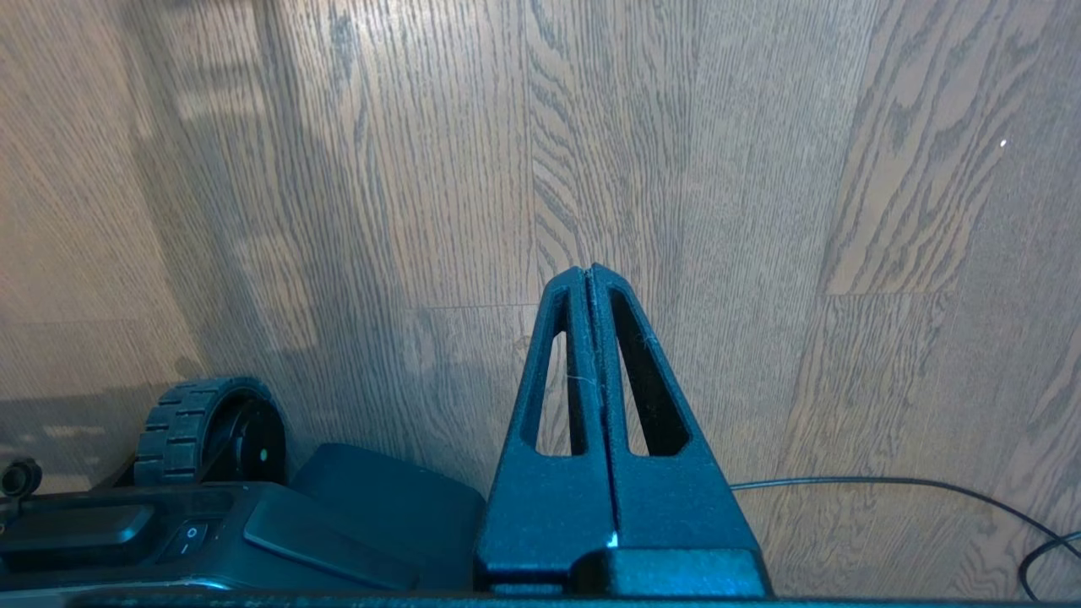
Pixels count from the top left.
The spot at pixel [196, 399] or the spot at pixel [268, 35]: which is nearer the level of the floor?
the spot at pixel [268, 35]
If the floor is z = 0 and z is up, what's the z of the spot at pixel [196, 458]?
11.9 centimeters
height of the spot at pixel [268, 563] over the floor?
22.2 centimeters
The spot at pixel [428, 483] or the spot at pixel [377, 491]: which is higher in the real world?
the spot at pixel [377, 491]
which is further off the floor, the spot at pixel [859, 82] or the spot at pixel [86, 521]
the spot at pixel [86, 521]
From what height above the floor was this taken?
44.1 centimeters
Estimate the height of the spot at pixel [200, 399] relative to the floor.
7.4 centimeters
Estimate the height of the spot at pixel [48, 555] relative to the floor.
21.9 centimeters
